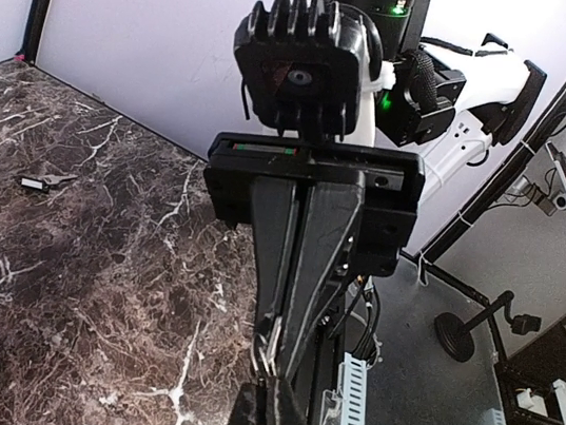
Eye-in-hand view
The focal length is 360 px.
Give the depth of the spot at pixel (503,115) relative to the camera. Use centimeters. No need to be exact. The depth is 39 cm.
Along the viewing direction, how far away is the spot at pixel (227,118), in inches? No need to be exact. 27 in or so.
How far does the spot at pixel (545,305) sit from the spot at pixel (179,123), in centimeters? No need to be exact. Roughly 130 cm in a straight line.
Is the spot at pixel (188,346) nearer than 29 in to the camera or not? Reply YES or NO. YES.
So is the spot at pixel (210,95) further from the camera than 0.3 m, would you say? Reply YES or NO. YES.
